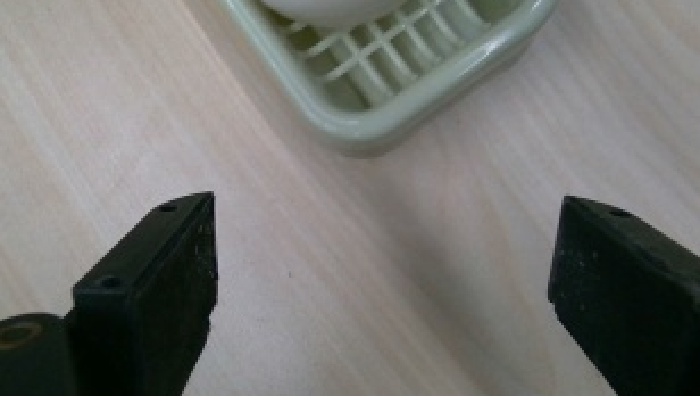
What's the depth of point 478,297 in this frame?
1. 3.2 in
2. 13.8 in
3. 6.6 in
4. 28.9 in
3.
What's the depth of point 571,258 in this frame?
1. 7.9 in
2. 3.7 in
2.
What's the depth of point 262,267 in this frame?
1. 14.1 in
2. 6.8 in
2.
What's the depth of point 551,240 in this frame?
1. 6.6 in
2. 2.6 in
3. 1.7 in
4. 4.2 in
1.
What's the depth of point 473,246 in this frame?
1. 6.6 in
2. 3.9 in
1.
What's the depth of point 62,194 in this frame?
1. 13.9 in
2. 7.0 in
2.
